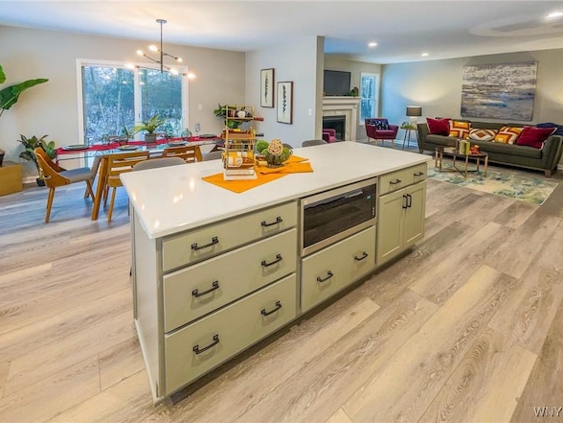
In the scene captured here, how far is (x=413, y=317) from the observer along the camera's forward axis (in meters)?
2.32

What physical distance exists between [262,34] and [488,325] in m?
5.29

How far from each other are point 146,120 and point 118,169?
3249mm

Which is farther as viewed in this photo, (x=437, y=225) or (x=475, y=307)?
(x=437, y=225)

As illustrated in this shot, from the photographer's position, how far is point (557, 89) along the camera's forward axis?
23.5 ft

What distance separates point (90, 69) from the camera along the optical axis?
241 inches

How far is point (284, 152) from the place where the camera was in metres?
2.48

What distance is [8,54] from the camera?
17.6 ft

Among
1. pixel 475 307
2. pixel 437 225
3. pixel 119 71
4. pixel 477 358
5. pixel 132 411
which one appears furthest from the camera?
pixel 119 71

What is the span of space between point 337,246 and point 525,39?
644 centimetres

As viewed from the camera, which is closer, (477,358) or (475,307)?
(477,358)

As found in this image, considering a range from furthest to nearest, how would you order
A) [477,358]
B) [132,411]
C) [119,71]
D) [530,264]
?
1. [119,71]
2. [530,264]
3. [477,358]
4. [132,411]

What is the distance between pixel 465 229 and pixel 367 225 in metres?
1.98

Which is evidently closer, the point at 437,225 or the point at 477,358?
the point at 477,358

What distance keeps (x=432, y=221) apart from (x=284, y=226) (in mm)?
2823

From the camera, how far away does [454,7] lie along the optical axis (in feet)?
13.4

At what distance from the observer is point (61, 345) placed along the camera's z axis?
6.60ft

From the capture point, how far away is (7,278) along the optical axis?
2.74 m

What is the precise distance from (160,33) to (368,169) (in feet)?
15.7

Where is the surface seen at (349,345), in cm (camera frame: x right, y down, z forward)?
(39, 78, 205)

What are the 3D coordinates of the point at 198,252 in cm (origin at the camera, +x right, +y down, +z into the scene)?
(-36, 18, 154)

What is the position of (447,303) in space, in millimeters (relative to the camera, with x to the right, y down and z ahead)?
(1170, 647, 2476)

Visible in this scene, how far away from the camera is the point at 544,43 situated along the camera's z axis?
655 cm
